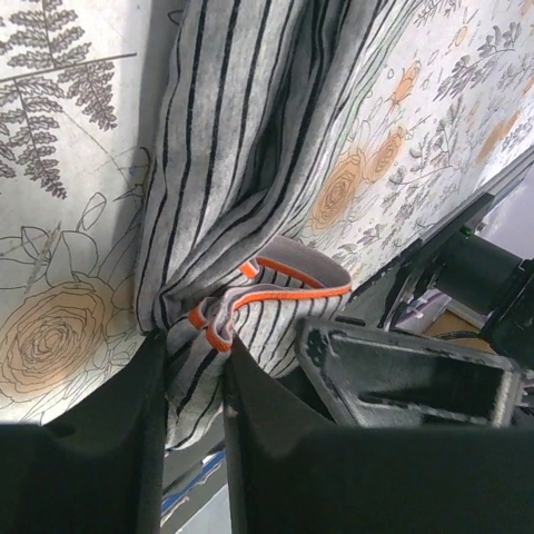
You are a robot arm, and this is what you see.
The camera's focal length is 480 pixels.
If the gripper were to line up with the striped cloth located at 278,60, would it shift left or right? The striped cloth located at 278,60? right.
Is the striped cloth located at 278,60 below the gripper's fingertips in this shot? No.
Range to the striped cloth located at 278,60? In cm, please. I'd say 12.0 cm.
